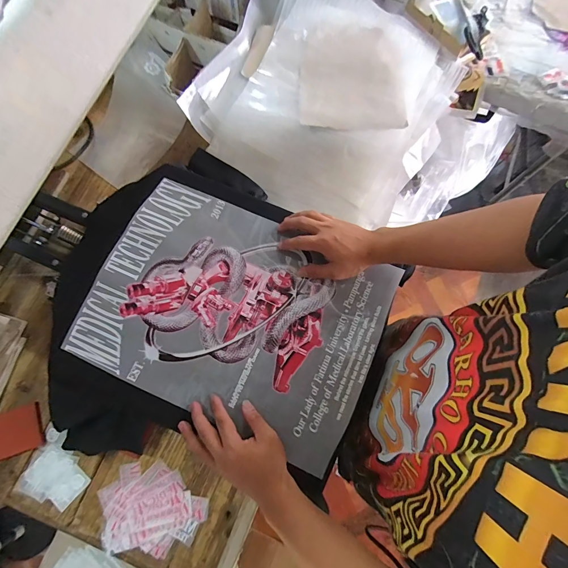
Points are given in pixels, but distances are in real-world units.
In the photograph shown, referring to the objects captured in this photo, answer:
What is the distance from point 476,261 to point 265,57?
0.590 meters

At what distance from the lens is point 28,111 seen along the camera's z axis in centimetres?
16.0

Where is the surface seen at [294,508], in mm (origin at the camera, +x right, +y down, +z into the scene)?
(13, 275, 389)

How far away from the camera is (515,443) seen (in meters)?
0.207

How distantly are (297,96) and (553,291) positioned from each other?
0.603 meters

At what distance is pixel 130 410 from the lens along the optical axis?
48.5 centimetres

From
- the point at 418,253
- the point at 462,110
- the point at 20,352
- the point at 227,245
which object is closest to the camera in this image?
the point at 418,253

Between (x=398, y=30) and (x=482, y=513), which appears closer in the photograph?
(x=482, y=513)

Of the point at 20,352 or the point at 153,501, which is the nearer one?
the point at 153,501

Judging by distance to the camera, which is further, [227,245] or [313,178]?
[313,178]

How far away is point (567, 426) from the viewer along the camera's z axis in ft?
0.601

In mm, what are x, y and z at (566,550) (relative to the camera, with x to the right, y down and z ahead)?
(137, 129, 154)

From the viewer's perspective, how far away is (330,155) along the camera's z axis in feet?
2.121

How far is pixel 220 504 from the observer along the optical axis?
565 mm

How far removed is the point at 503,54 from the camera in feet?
2.604

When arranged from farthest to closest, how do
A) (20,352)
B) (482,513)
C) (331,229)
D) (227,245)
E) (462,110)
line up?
(462,110), (20,352), (227,245), (331,229), (482,513)

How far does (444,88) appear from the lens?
0.730m

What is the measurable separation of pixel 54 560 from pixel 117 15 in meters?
0.888

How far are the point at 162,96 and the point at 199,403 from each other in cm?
65.4

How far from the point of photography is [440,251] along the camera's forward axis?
1.391 ft

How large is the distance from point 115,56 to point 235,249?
357mm

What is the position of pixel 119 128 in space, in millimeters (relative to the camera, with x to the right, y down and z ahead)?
(-395, -374, 763)

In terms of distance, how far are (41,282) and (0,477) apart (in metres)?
0.362
